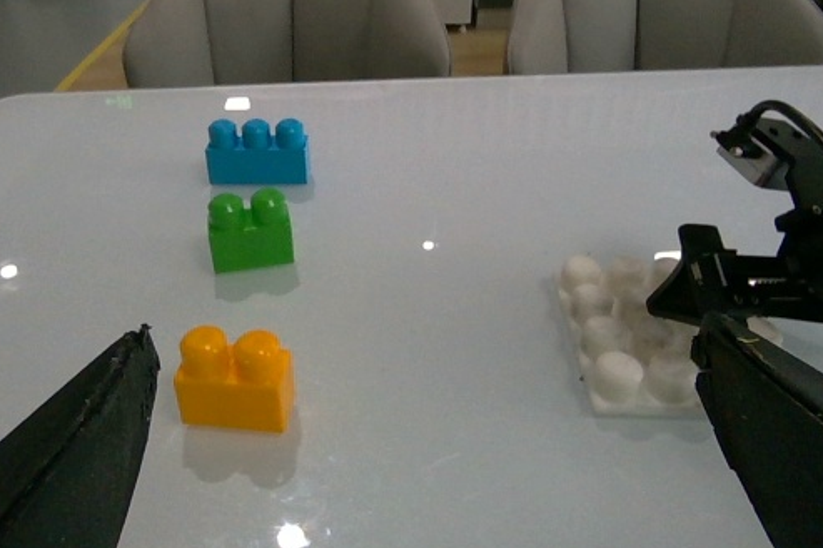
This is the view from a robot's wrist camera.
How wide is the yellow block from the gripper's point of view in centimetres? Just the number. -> 6.9
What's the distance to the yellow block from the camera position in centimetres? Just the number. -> 38.1
